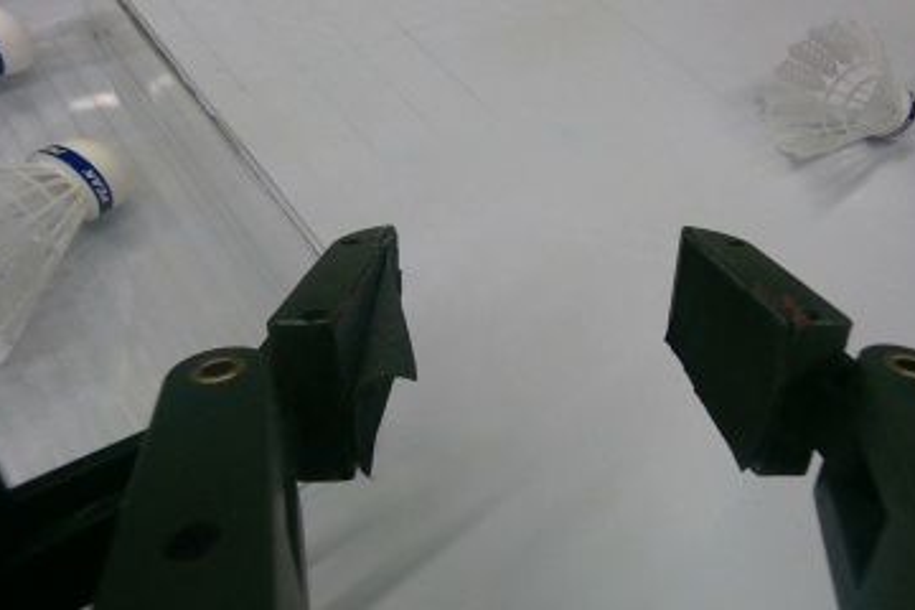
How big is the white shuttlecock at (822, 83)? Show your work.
Physical size ~ 6.3 cm
Endpoints: (794, 45), (863, 139)
Size in the image = sqrt((863 - 794)**2 + (139 - 45)**2) = 117 px
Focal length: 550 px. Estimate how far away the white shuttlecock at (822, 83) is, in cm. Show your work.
Depth = focal length * physical size / size in the image = 550 * 6.3 / 117 = 29.6 cm
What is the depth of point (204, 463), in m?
0.060
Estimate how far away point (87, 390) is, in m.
0.176
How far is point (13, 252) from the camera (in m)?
0.159
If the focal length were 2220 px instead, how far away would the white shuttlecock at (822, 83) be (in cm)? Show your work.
Depth = focal length * physical size / size in the image = 2220 * 6.3 / 117 = 119.5 cm
